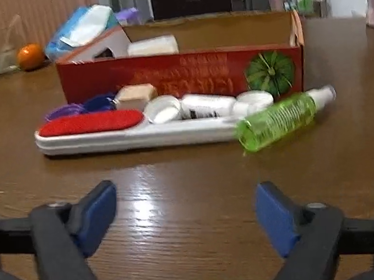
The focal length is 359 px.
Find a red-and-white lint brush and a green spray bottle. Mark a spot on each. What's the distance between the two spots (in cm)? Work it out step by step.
Red-and-white lint brush: at (119, 130), depth ≈ 36.0 cm
Green spray bottle: at (282, 118), depth ≈ 33.5 cm
Difference across the image ≈ 16.1 cm
Depth difference = 36.0 - 33.5 = 2.5 cm
Total distance = sqrt(difference across the image^2 + depth difference^2) = sqrt(16.1^2 + 2.5^2) = 16.3 cm
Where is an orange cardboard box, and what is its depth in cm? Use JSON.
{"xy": [186, 72], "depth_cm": 43.0}
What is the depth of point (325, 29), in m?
0.71
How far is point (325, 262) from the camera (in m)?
0.07
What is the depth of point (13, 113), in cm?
52.8
